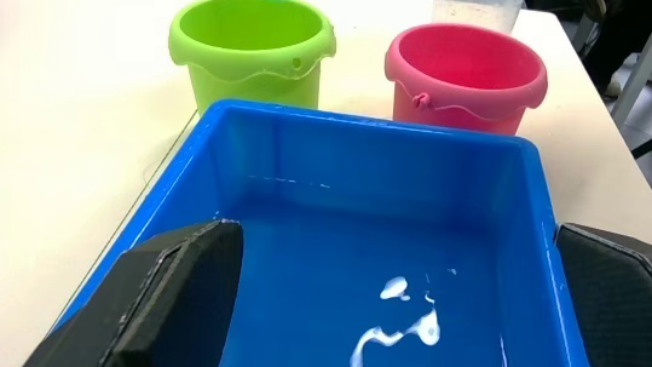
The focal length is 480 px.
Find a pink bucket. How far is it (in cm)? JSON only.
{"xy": [431, 62], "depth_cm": 36.8}
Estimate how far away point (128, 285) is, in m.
0.07
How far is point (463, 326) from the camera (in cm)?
24.6
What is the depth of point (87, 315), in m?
0.06
